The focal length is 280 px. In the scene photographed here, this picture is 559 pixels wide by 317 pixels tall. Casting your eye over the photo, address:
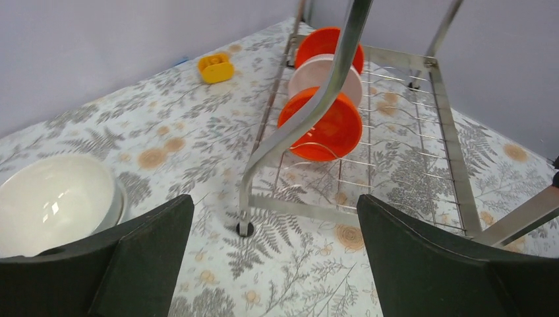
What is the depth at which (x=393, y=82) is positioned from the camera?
1.972ft

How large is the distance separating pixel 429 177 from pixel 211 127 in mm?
367

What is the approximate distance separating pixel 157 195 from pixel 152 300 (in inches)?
12.63

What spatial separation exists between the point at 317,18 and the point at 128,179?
0.621m

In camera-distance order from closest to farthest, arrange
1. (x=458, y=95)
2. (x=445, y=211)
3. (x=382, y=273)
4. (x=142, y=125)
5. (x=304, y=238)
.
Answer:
1. (x=382, y=273)
2. (x=304, y=238)
3. (x=445, y=211)
4. (x=142, y=125)
5. (x=458, y=95)

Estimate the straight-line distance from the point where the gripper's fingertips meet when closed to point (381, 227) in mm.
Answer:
55

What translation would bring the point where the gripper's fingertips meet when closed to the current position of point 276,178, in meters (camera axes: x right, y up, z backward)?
(-0.004, -0.007, -0.280)

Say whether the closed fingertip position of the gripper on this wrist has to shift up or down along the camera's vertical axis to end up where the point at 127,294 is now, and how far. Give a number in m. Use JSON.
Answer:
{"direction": "down", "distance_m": 0.021}

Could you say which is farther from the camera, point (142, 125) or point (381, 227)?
point (142, 125)

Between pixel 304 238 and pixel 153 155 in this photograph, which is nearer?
pixel 304 238

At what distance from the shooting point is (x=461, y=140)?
1.681ft

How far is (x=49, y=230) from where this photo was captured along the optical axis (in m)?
0.298

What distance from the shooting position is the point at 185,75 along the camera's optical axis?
0.560 m

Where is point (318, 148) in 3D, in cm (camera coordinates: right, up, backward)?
(5.3, 1.8, -40.7)

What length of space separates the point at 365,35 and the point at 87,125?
2.044 feet

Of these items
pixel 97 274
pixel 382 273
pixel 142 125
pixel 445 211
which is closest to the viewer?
pixel 97 274

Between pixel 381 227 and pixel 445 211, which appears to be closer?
pixel 381 227

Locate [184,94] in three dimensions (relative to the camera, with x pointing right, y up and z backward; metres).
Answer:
(-0.180, 0.125, -0.526)

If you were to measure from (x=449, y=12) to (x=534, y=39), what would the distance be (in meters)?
0.147

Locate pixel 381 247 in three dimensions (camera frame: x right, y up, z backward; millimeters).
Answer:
(41, -35, -116)

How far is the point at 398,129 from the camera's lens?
518mm

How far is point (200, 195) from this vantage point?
1.318 ft

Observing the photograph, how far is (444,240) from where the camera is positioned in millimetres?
83

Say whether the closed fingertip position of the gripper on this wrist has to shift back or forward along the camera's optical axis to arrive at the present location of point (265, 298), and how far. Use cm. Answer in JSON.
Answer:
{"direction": "forward", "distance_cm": 17.8}

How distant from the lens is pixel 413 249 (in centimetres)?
8.9

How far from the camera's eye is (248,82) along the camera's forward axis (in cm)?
56.1

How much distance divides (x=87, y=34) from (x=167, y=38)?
13.7cm
